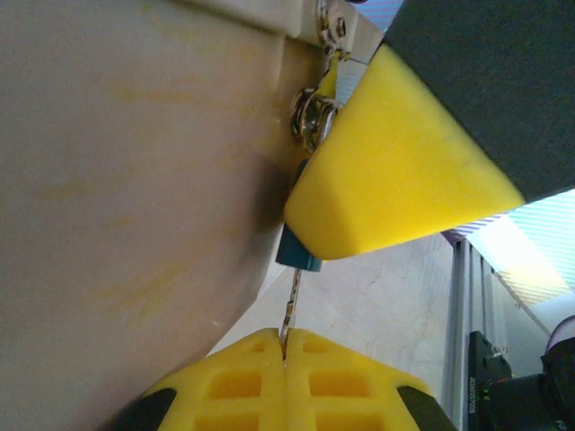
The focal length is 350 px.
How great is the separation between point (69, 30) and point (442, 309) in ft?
1.55

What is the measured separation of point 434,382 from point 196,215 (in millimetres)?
370

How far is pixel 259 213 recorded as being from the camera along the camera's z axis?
7.5 cm

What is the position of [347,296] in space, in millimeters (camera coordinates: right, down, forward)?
(61, 75, 330)

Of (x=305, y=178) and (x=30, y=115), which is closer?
(x=30, y=115)

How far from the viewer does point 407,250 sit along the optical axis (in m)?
0.45

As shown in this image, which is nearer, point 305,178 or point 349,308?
point 305,178

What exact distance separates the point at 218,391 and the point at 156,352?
18 millimetres

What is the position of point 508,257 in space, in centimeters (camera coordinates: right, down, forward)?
(39.0, 7.0, 60.4)

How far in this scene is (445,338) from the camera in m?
0.40

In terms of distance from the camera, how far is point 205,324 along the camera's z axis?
7.2 cm

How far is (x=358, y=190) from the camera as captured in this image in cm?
6.4

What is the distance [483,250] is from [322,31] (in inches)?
25.92

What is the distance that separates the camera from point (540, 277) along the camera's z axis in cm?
59.6

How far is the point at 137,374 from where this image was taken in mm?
59

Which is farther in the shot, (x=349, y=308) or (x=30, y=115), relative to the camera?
(x=349, y=308)

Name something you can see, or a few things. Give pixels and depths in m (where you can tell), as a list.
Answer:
- thin grey key (290, 306)
- silvery shackle (312, 116): 0.075 m
- small blue padlock (296, 251): 0.076 m

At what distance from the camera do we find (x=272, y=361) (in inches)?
2.88
